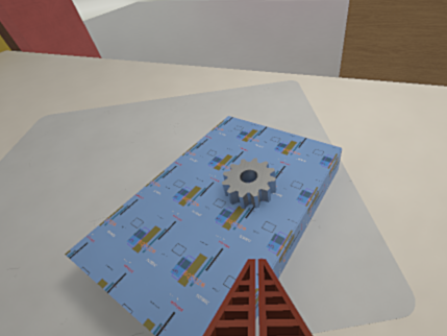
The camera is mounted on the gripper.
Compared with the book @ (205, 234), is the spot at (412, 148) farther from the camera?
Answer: yes
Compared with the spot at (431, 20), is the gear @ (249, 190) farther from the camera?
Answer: no
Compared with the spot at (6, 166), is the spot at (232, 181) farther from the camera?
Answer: no
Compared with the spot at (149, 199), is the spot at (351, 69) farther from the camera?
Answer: yes
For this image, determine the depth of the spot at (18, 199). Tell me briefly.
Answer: Along the camera's viewing axis, the spot at (18, 199) is 331 millimeters out.
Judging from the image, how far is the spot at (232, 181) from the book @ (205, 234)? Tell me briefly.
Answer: Straight-line distance, the spot at (232, 181) to the book @ (205, 234): 49 millimeters.
